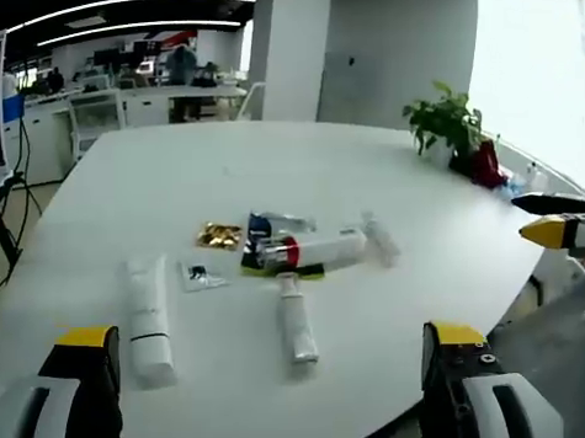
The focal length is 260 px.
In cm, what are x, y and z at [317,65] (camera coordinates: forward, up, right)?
(273.9, 182.8, 32.8)

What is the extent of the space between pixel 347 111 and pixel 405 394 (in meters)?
3.581

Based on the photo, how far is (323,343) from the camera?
0.879 feet

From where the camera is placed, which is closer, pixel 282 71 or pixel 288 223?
pixel 288 223

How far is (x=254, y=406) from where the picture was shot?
19.5 cm

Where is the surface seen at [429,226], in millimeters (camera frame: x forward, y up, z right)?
(518, -20, 301)

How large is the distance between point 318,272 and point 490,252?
0.420 m

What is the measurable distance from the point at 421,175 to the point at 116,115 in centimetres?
190.1

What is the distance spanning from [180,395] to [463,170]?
3.917 ft

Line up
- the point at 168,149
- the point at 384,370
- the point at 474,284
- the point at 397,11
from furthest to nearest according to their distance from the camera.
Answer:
1. the point at 397,11
2. the point at 168,149
3. the point at 474,284
4. the point at 384,370

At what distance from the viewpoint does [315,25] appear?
2.420m

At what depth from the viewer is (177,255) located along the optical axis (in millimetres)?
353

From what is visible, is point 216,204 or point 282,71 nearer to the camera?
point 216,204

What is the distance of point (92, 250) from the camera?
32.1cm

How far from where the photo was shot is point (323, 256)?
369 mm

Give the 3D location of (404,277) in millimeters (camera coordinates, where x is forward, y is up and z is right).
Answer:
(375, -92, 176)

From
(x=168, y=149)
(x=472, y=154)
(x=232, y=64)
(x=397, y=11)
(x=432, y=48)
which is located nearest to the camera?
(x=168, y=149)

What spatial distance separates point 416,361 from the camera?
25.1 cm

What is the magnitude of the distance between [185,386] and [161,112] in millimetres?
2350

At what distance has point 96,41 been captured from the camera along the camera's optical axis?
10.475 feet

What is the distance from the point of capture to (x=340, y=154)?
0.856 metres

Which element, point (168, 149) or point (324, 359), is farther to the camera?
point (168, 149)

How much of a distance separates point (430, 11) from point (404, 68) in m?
0.799
